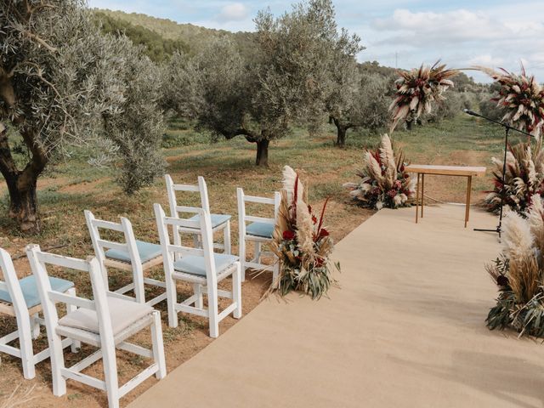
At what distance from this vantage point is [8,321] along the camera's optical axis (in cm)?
474

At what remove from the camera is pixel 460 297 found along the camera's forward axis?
207 inches

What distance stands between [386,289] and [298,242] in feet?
4.23

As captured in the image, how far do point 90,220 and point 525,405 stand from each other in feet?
13.3

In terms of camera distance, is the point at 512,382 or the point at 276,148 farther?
the point at 276,148

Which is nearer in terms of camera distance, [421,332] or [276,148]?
[421,332]

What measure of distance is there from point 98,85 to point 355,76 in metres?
11.2

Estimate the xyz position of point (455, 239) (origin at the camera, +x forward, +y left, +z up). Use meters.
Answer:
(7.55, -3.11, -0.60)

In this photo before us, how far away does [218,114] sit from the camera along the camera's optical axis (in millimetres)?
13609

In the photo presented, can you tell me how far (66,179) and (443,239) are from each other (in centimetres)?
1259

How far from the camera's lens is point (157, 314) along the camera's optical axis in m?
3.59

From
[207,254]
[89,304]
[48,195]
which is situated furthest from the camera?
[48,195]

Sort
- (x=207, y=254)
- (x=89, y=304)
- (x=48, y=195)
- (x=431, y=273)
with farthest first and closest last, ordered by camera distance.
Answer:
(x=48, y=195)
(x=431, y=273)
(x=207, y=254)
(x=89, y=304)

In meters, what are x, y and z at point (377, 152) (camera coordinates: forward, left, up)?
(10.58, -2.52, 1.22)

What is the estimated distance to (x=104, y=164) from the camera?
777 cm

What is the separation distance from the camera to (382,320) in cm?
467

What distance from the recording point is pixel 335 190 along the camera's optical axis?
11648 millimetres

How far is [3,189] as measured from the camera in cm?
1334

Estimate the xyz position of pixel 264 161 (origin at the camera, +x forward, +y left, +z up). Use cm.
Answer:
(1502, 24, 142)

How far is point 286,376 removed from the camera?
3.68m

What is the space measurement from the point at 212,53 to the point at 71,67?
28.9 ft

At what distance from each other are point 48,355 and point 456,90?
192 feet

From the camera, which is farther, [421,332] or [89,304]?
[421,332]
